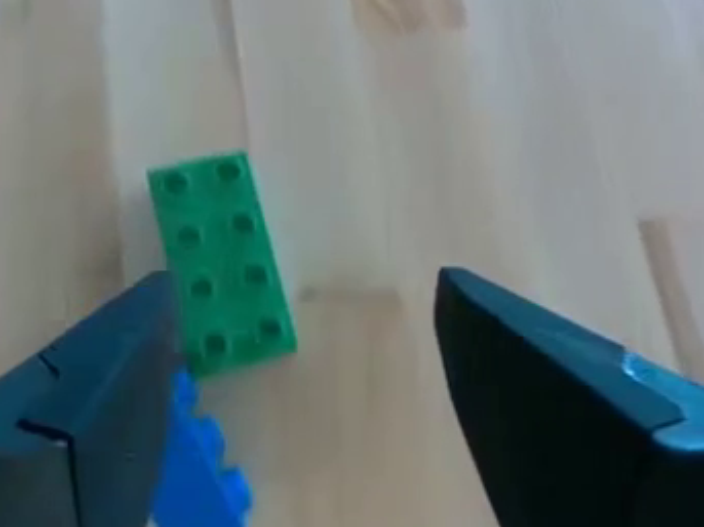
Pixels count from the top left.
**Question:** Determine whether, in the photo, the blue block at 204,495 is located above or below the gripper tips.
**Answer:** below

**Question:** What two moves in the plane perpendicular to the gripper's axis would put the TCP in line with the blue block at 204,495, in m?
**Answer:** left by 0.024 metres, down by 0.073 metres

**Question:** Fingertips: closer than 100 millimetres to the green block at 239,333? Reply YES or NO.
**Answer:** YES

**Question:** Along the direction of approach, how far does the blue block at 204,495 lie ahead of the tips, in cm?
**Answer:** 3.3 centimetres

